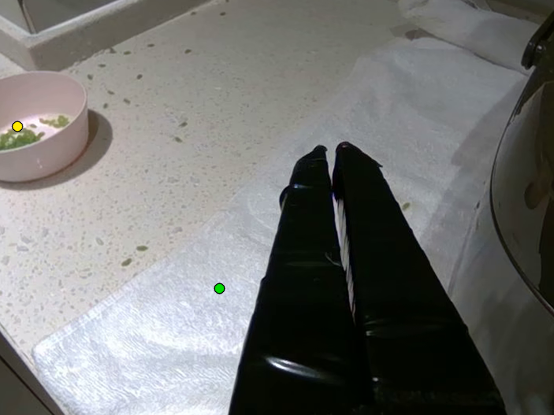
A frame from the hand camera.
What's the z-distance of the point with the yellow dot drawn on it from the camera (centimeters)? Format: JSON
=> {"result_cm": 50.3}
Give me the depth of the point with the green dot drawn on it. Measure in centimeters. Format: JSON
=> {"result_cm": 36.3}
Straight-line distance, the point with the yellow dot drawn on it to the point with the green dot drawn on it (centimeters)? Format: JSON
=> {"result_cm": 29.0}
